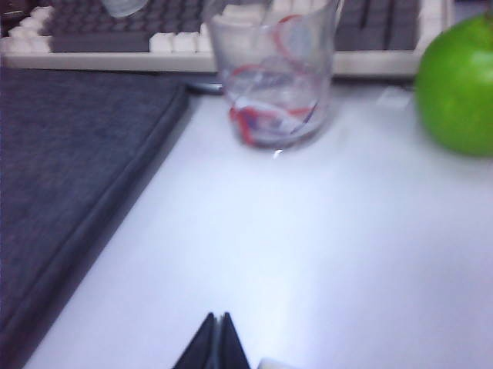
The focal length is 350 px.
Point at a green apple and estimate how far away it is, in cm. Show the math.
Position in the image: (454, 80)
Opposite edges: (454, 26), (454, 149)
Apparent size = 149 - 26 = 123 px
Actual size ≈ 7.0 cm
Distance from the camera = focal length * actual size / apparent size = 350 * 7.0 / 123 = 19.9 cm
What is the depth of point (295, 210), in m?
0.21
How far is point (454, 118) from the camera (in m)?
0.20
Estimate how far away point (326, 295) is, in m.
0.17
